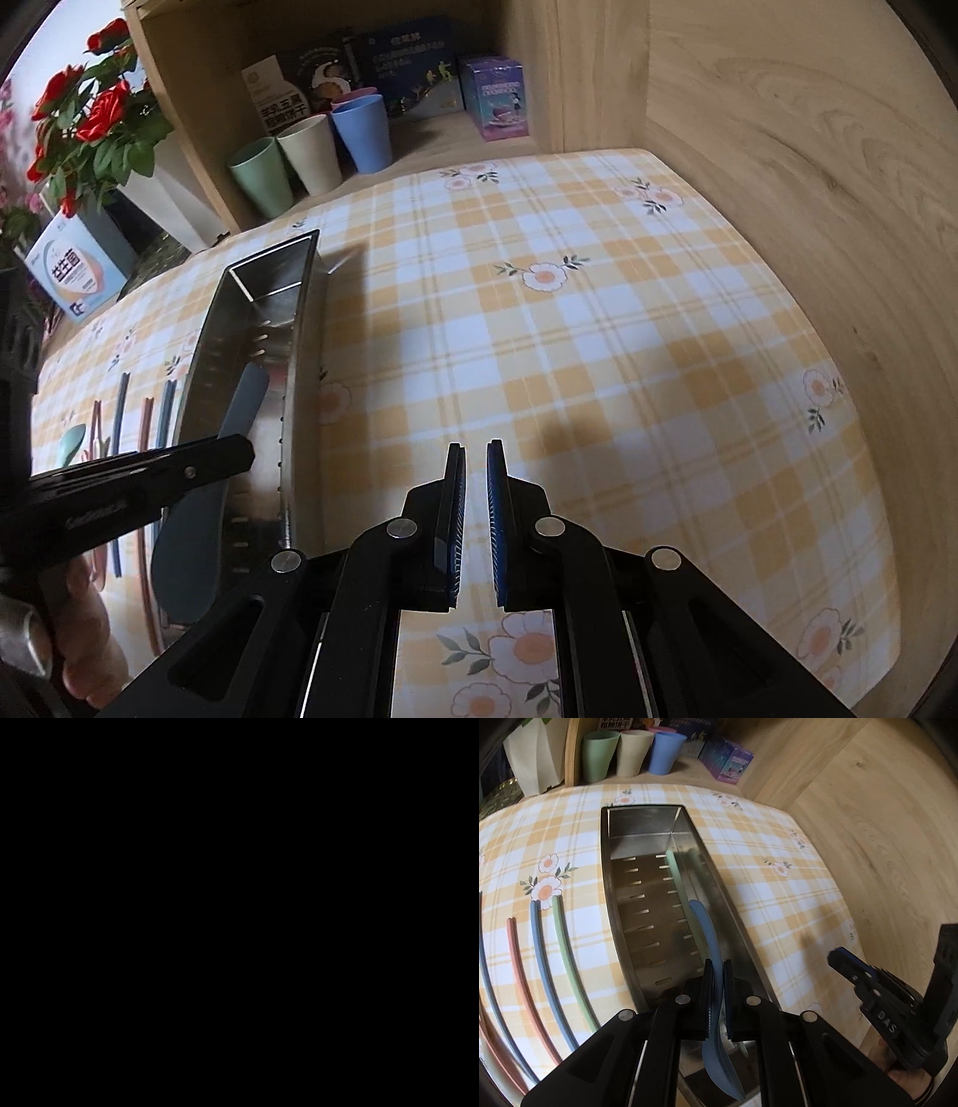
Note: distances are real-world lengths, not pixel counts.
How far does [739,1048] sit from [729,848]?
24.2 cm

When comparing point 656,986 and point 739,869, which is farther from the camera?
point 739,869

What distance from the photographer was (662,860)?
0.624 ft

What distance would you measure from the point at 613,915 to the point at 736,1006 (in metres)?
0.09

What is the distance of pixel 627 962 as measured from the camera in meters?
0.10

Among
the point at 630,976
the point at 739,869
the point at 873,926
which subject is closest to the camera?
the point at 630,976

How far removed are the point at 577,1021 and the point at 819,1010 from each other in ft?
0.87

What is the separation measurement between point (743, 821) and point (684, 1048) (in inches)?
13.31

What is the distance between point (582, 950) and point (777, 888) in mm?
248

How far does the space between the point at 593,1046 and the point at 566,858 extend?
0.18 m

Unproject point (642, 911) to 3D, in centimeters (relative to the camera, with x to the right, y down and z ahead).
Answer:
(-6.8, -0.1, 15.6)

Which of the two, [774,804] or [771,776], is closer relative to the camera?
[771,776]

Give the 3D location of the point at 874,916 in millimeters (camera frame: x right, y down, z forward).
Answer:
(349, 7, 305)

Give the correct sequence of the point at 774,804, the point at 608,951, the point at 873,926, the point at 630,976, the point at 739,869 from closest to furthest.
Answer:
the point at 630,976 < the point at 608,951 < the point at 739,869 < the point at 873,926 < the point at 774,804

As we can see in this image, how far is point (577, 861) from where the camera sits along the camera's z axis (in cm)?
14.5

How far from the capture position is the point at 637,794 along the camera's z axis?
225 mm

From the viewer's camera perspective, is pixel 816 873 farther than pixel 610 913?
Yes

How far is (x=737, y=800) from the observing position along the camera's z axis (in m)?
0.34

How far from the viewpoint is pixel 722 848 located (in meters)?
0.24

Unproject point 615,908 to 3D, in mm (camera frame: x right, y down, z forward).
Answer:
(-67, -3, 108)

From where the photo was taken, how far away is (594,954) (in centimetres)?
12.2

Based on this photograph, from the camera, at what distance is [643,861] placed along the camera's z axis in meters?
0.18

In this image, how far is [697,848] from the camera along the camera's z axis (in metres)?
0.17
